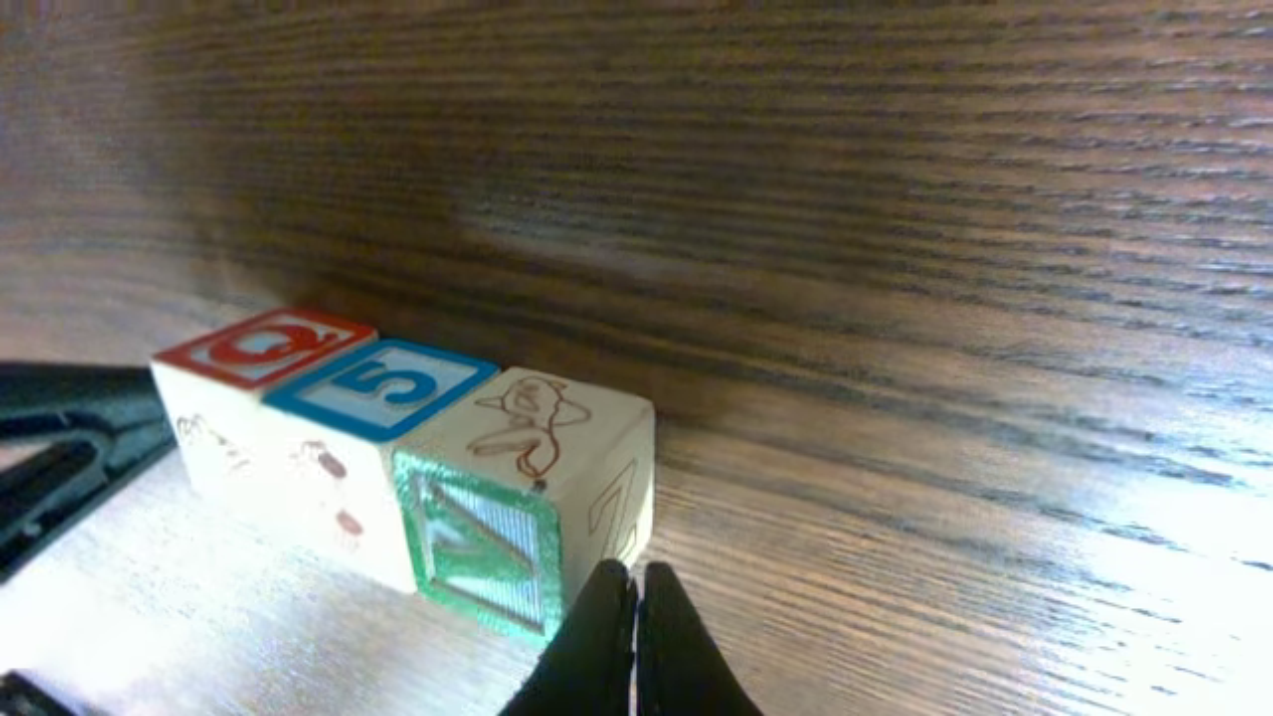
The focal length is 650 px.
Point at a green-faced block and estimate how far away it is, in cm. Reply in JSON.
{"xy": [522, 488], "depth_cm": 8.7}
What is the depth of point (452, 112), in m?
0.104
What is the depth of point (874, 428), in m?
0.092
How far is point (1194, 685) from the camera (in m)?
0.086
